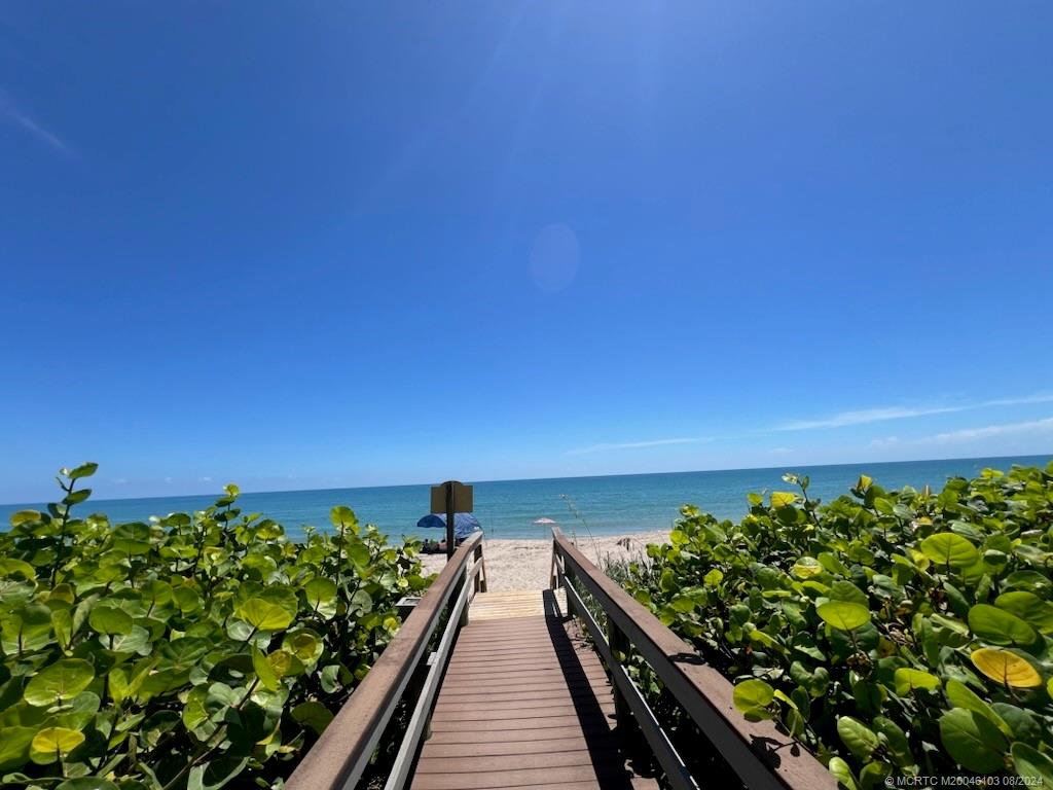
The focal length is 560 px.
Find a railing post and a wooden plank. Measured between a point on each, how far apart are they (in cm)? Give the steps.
Railing post: at (617, 656), depth ≈ 306.1 cm
Wooden plank: at (514, 760), depth ≈ 286.0 cm
Offset across the image ≈ 71.5 cm
Depth offset = 306.1 − 286.0 = 20.1 cm
Total distance = √(offset across the image² + depth offset²) = √(71.5² + 20.1²) = 74.3 cm
